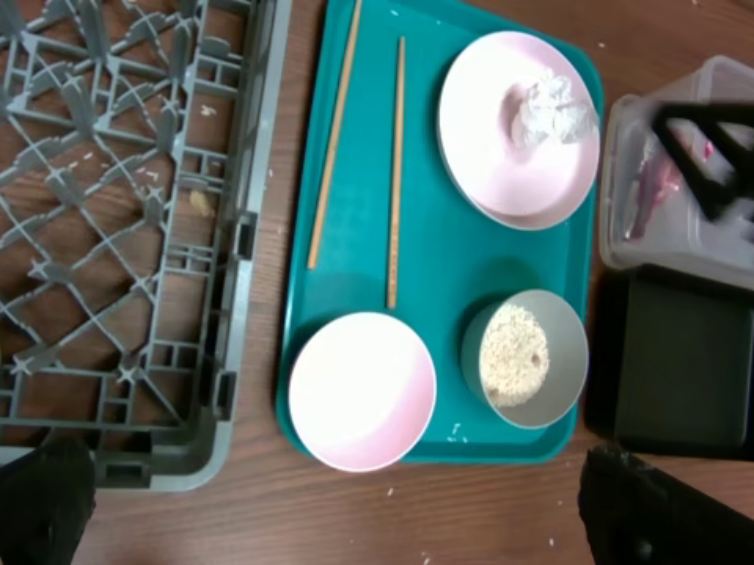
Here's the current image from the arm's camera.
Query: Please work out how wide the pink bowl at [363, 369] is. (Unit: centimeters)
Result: around 11.6 centimeters
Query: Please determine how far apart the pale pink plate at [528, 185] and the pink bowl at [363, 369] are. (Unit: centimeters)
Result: around 24.5 centimeters
